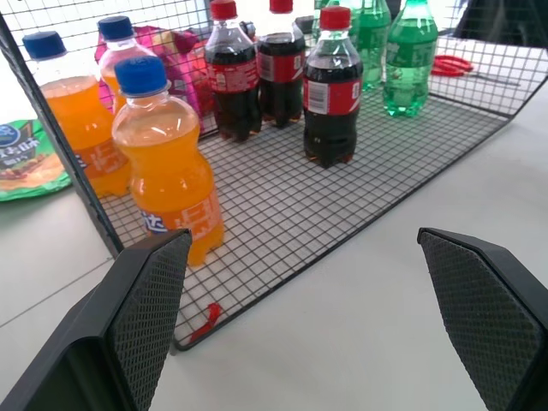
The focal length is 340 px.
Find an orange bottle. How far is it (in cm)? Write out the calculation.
Pixel: (167, 170)
Edge pixels: (137, 58), (191, 265)
Span in the image = √((191 - 137)² + (265 - 58)²) = 214 px
Actual span ≈ 16.1 cm
Distance = focal length × actual span / span in the image = 340 × 16.1 / 214 = 25.6 cm
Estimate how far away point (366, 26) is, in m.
0.474
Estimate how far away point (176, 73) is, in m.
0.436
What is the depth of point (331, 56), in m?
0.320
